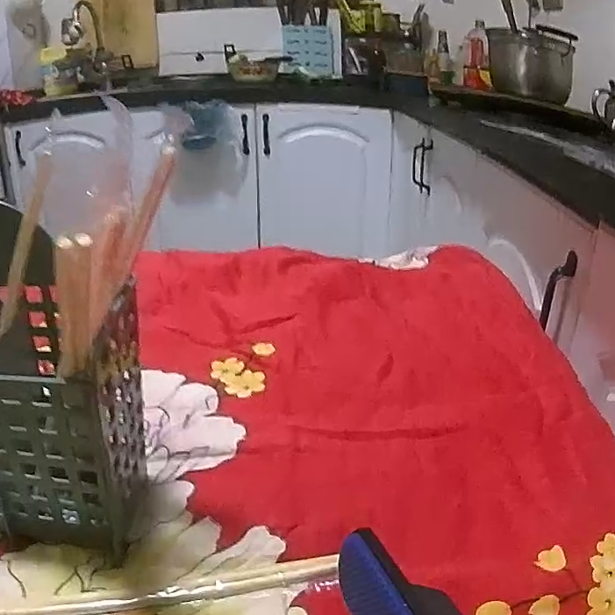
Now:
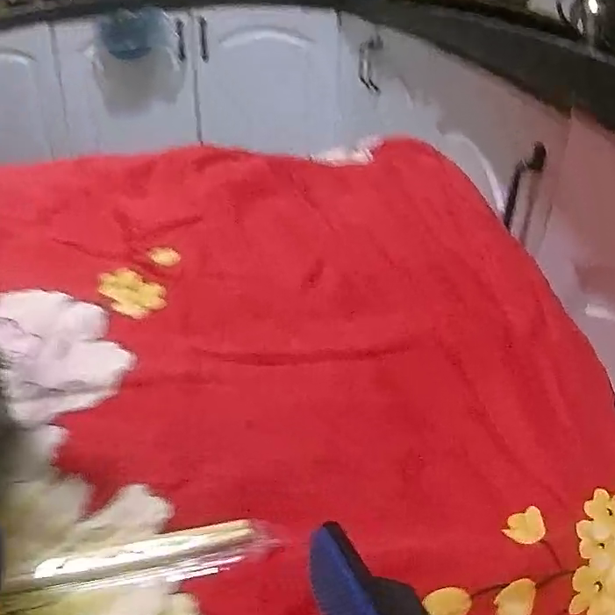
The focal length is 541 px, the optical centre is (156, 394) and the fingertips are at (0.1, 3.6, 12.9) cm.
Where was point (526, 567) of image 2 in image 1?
[551, 587]
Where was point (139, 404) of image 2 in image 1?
[253, 467]
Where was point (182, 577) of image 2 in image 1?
[297, 594]
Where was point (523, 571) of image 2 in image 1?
[549, 590]
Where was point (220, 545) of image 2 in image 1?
[325, 571]
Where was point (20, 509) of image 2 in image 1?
[163, 543]
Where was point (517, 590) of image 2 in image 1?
[545, 604]
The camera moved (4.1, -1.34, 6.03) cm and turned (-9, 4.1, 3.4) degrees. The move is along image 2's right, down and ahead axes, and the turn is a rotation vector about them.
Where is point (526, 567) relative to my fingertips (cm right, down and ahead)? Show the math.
Match in image 1: (551, 587)
Lens distortion: too large to triangulate
Estimated depth ≈ 14.9 cm
Right of the camera ≈ 12.9 cm
Down from the camera ≈ 6.0 cm
From the fingertips = (right, down, depth) - fingertips = (12.9, 6.0, 14.9) - (0.1, 3.6, 12.9) = (12.8, 2.4, 2.0) cm
Would the fingertips close on that exact spot? no
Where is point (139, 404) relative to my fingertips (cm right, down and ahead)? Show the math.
Match in image 1: (253, 467)
Lens distortion: small
With the camera's turn undone = (253, 467) rotated by (9, -4.1, -3.4) degrees = (214, 377)
Disparity in x = 214 - 139 = 75 px
Pixels from centre = 214 - 156 = 58 px
Depth = (focal length × move right - pixels from centre × move ahead) / disparity = (541 × 4.1 - 58 × 6.03) / 75 = (2218.1 - 349.74) / 75 = 1868.36 / 75 = 24.9 cm
Right of the camera = (x - centre x) × depth / focal length = (139 - 156) × 24.9 / 541 = -0.8 cm
Down from the camera = (y - centre y) × depth / focal length = (404 - 394) × 24.9 / 541 = 0.5 cm
From the fingertips = (right, down, depth) - fingertips = (-0.8, 0.5, 24.9) - (0.1, 3.6, 12.9) = (-0.9, -3.1, 12.0) cm
Would the fingertips close on that exact spot? no
